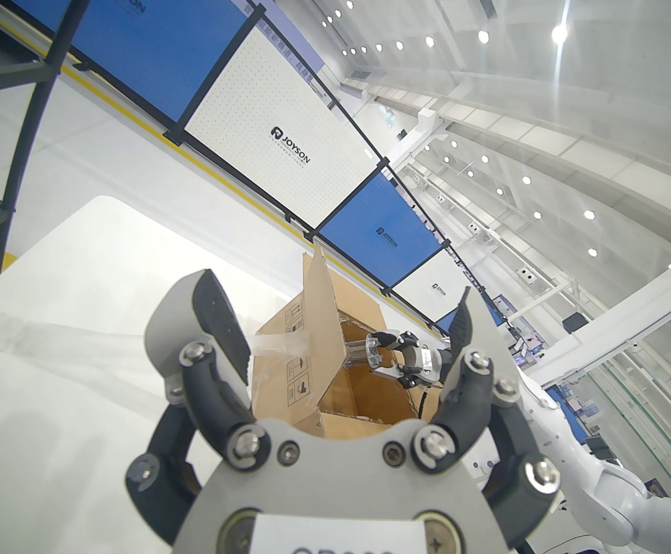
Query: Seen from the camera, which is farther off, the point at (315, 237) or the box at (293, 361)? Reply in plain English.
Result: the point at (315, 237)
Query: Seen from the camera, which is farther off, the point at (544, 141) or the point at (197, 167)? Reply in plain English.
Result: the point at (544, 141)
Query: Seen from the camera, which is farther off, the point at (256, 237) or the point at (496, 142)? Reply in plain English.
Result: the point at (496, 142)
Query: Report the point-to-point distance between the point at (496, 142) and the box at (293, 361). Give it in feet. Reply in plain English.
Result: Roughly 24.4 feet in a straight line.
